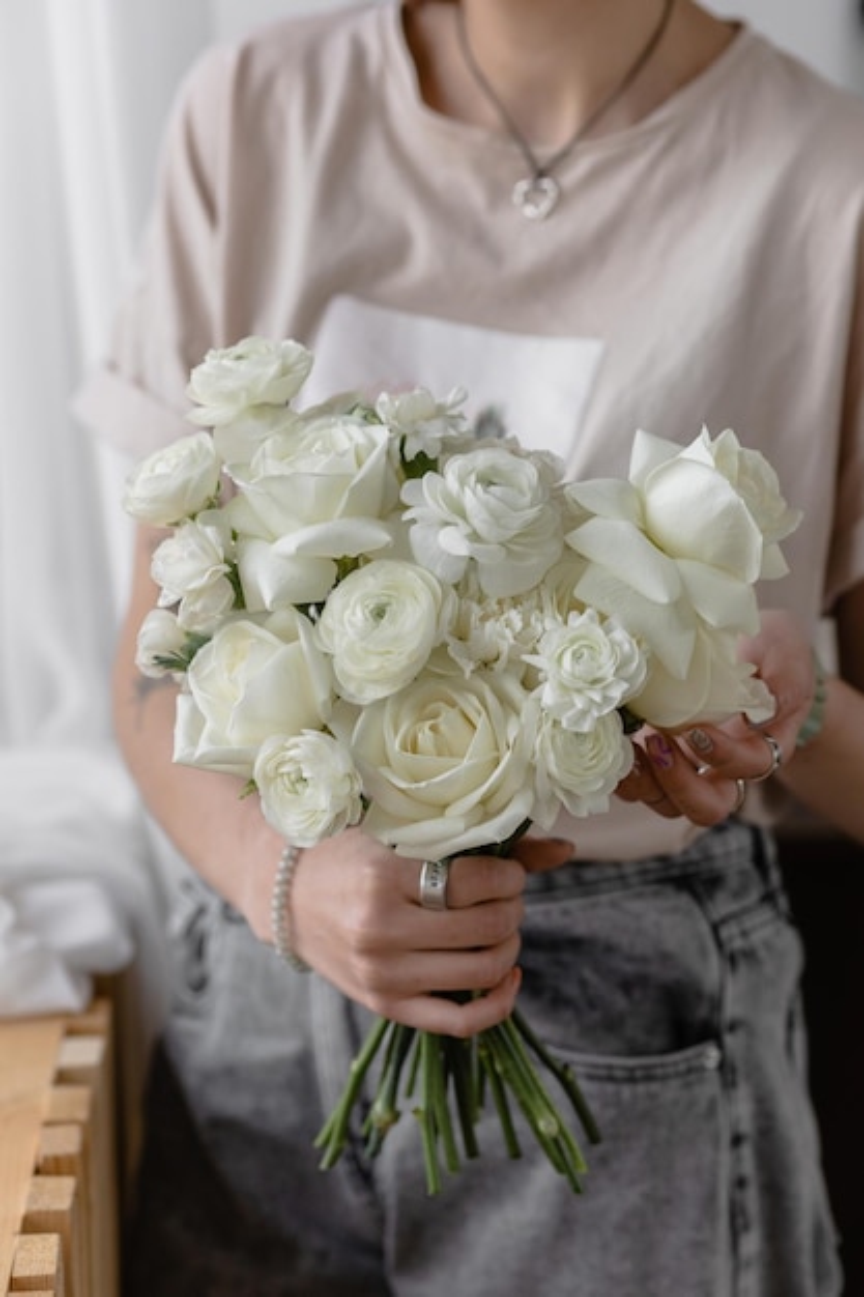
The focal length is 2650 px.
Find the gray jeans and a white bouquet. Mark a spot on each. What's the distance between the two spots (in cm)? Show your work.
Gray jeans: pixel (639, 1065), depth ≈ 128.2 cm
White bouquet: pixel (442, 649), depth ≈ 100.5 cm
Difference in the image plane ≈ 22.4 cm
Depth difference = 128.2 - 100.5 = 27.7 cm
Straight-line distance = √(difference in the image plane² + depth difference²) = √(22.4² + 27.7²) = 35.6 cm
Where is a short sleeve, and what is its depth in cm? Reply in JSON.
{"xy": [168, 278], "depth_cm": 136.8}
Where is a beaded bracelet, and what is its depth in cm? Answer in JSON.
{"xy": [282, 908], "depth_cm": 118.0}
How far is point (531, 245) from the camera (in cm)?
131.4
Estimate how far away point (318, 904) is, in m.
1.157
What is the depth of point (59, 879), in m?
1.440
